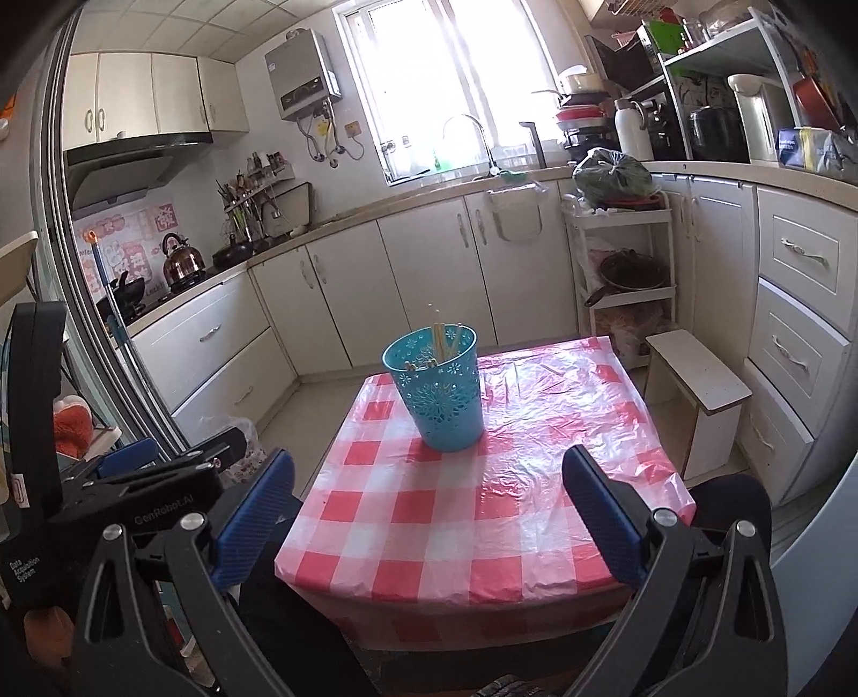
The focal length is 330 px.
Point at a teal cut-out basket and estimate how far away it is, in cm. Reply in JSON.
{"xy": [442, 400], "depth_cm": 43.3}
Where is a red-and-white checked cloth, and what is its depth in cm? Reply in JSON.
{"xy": [418, 548], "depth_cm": 34.5}
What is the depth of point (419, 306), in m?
1.435
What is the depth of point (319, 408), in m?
1.558
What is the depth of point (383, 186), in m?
1.686
